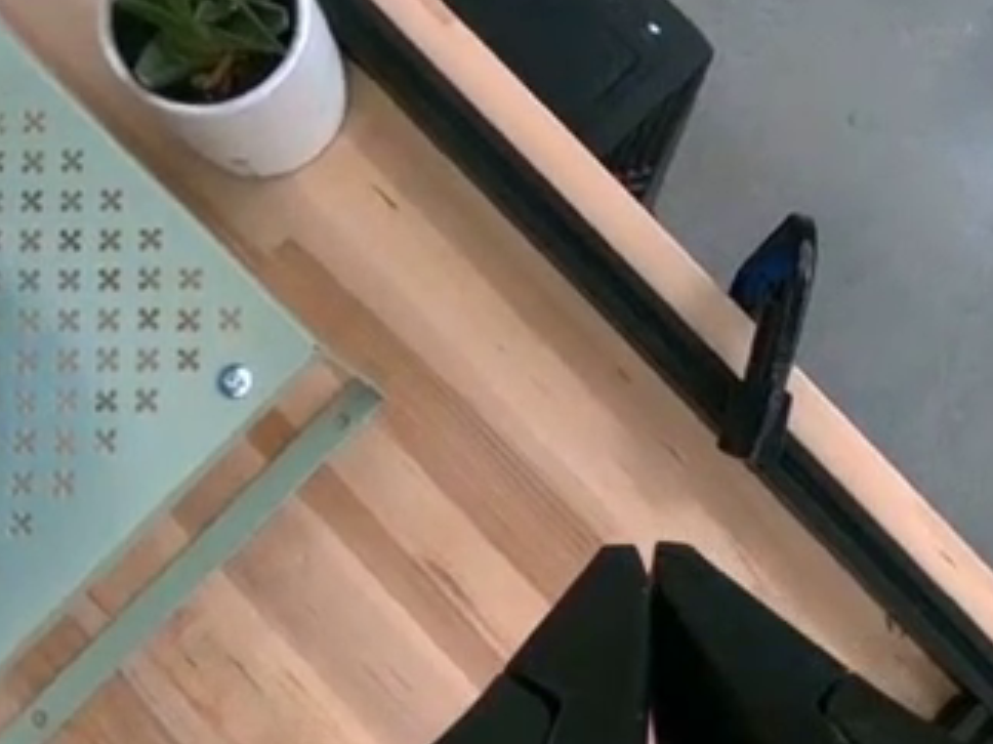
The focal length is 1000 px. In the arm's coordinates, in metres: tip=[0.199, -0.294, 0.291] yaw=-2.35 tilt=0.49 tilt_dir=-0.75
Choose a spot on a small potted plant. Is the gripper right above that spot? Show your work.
Small potted plant: at (222, 29)
Spot straight below the gripper: (605, 562)
Error right in the picture ≈ -0.133 m
Error up in the picture ≈ 0.183 m
Picture right, in the arm's axes = (cos(yaw), sin(yaw)) = (cos(-2.35), sin(-2.35)) = (-0.703, -0.711)
Picture up, in the arm's axes = (-sin(yaw), cos(yaw)) = (0.711, -0.703)
Move = error right * picture right + error up * picture up = -0.133 * (-0.703, -0.711) + 0.183 * (0.711, -0.703) = (0.224, -0.034) m
New position = tip + move = (0.199, -0.294) + (0.224, -0.034) = (0.423, -0.328) m
Distance to move = sqrt(0.224^2 + (-0.034)^2) = 0.227 m
Lined up (within 0.02 m)? 0.227 >= 0.02, so no
